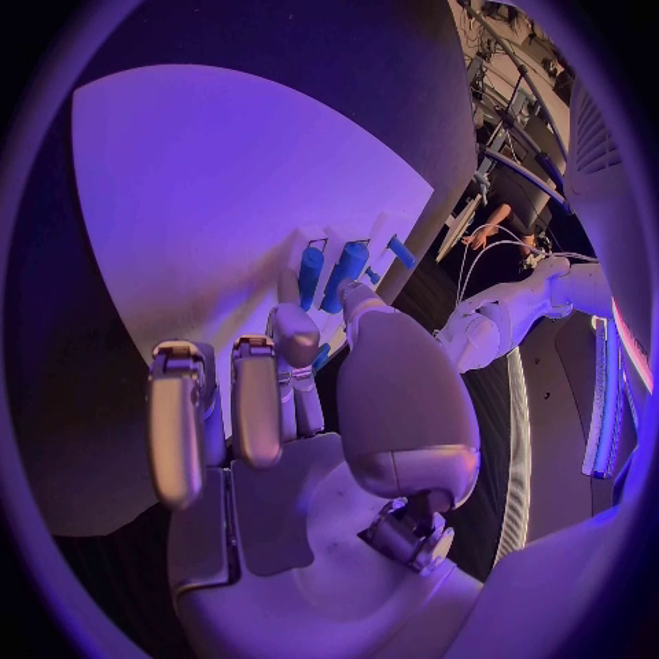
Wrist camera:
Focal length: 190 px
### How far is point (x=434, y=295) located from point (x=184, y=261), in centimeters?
201.8 cm

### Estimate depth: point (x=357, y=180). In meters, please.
0.127 m

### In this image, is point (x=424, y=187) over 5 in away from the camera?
yes

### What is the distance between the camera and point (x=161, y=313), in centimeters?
7.8 cm

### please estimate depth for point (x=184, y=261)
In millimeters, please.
74 mm

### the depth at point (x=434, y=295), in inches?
66.0 in

